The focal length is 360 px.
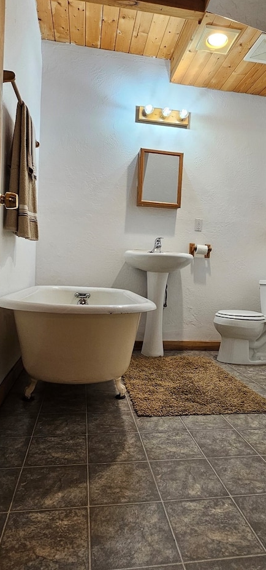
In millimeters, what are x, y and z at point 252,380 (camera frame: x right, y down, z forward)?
(754, 605, 2234)

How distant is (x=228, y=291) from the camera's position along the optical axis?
311 cm

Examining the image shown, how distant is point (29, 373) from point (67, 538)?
890 mm

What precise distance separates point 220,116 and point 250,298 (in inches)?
62.9

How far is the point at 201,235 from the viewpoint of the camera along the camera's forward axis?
3.06m

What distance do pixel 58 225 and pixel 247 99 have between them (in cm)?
197

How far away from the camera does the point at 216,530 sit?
3.04 ft

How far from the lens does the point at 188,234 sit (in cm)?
303

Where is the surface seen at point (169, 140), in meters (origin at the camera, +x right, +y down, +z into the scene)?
(0.31, -1.21, 2.97)

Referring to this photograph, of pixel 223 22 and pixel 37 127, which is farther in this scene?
pixel 37 127

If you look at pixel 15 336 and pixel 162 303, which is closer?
pixel 15 336

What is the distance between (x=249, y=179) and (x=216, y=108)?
0.66m

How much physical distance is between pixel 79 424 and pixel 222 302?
190 centimetres

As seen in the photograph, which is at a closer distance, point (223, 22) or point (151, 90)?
point (223, 22)

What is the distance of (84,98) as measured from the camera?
286 centimetres

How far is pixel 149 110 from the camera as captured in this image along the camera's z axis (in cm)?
286

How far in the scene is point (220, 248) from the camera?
3.09 m

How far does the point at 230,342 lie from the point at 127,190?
4.76 feet

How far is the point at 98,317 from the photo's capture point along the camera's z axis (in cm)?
152

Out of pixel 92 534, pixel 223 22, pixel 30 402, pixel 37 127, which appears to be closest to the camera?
pixel 92 534

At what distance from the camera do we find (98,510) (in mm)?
1001

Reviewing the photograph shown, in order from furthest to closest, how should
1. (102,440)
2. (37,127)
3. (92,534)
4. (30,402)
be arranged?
(37,127)
(30,402)
(102,440)
(92,534)

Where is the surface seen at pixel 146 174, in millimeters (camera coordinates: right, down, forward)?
(111, -894, 2912)
